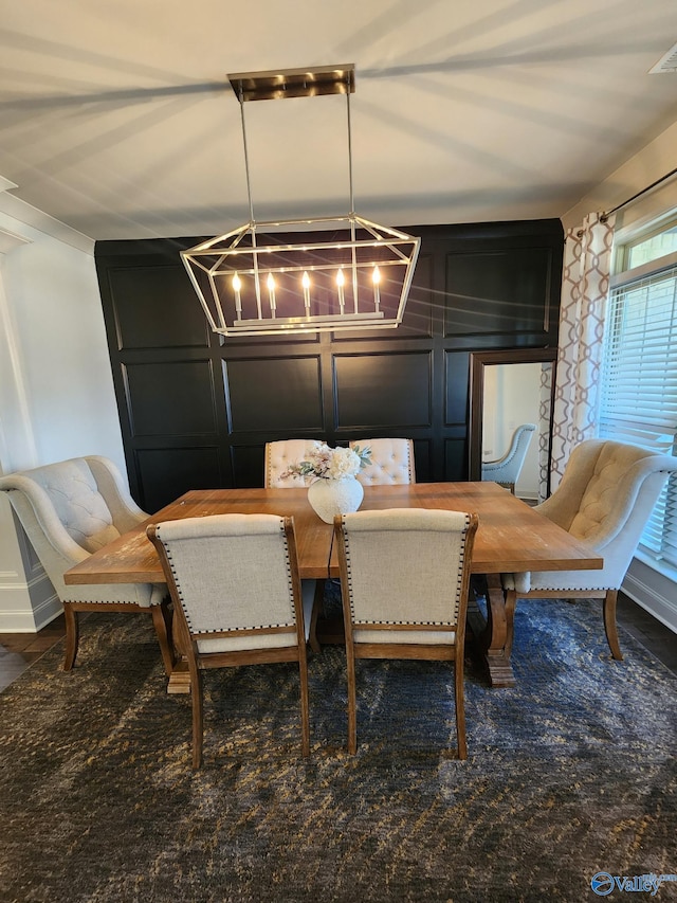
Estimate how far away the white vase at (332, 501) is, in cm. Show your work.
Edges: (307, 497), (363, 497)
Actual span ~ 27.1 cm
Apparent span = 363 - 307 = 56 px
Focal length ~ 390 px
Distance = focal length * actual span / apparent span = 390 * 27.1 / 56 = 188.7 cm
